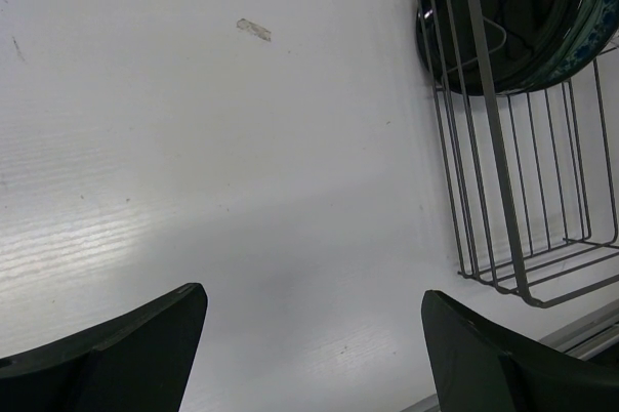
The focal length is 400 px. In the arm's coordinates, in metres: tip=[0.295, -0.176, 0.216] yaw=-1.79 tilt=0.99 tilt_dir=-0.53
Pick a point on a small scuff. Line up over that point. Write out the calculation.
Small scuff: at (251, 28)
Spot straight below the gripper: (219, 277)
Offset right in the image ≈ 0.022 m
Offset up in the image ≈ 0.214 m
Image right, in the arm's axes = (cos(yaw), sin(yaw)) = (cos(-1.79), sin(-1.79)) = (-0.217, -0.976)
Image up, in the arm's axes = (-sin(yaw), cos(yaw)) = (0.976, -0.217)
Move = offset right · image right + offset up · image up = 0.022 · (-0.217, -0.976) + 0.214 · (0.976, -0.217) = (0.204, -0.068) m
New position = tip + move = (0.295, -0.176) + (0.204, -0.068) = (0.499, -0.244) m
Length of the move = √(0.204² + (-0.068)²) = 0.215 m
Lined up already (within 0.02 m)? 0.215 ≥ 0.02, so no
